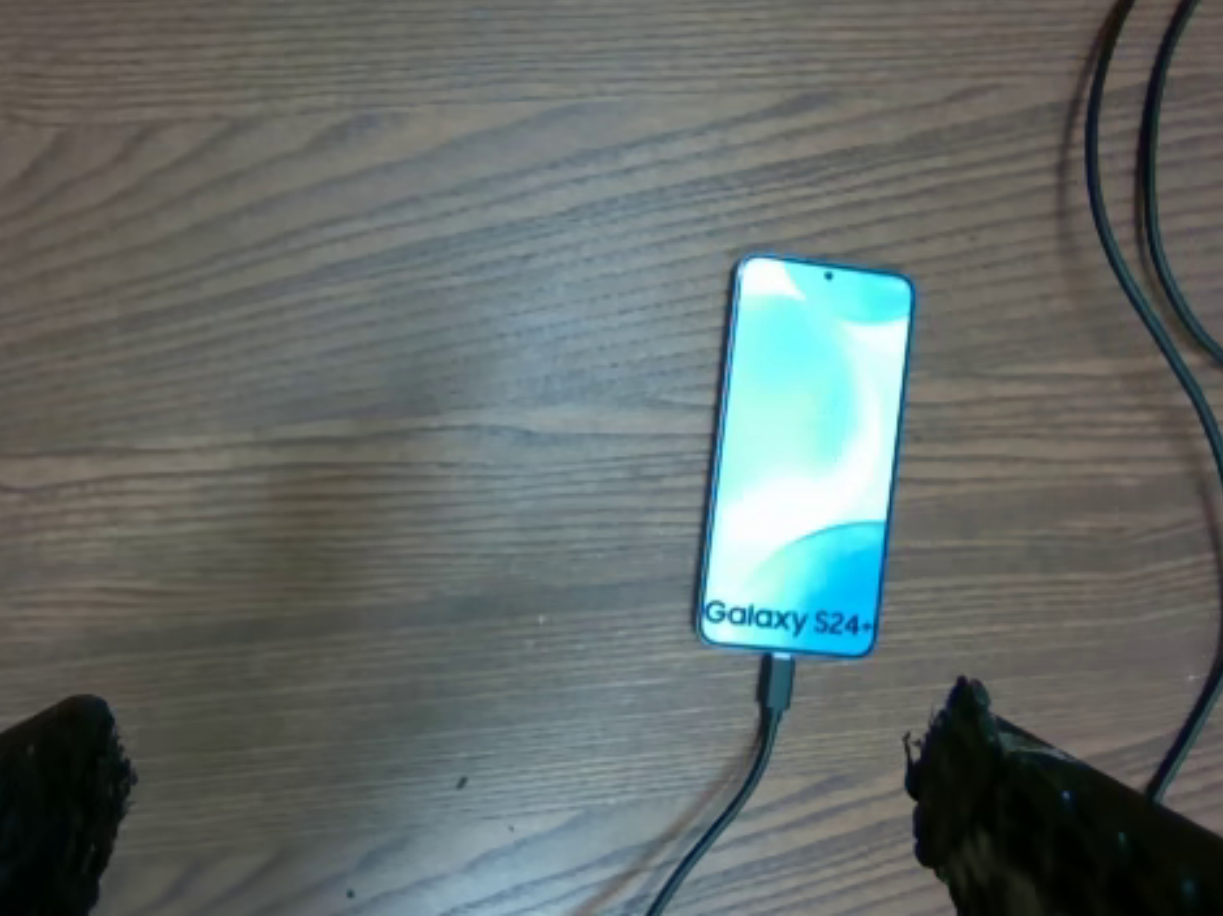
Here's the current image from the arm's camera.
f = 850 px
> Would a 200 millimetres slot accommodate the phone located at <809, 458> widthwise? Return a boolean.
true
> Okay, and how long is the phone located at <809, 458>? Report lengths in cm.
~15.6 centimetres
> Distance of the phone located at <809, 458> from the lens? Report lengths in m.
~0.341 metres
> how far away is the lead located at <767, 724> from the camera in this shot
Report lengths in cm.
~34.3 centimetres
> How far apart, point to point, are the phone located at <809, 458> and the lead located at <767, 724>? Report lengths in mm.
~109 millimetres
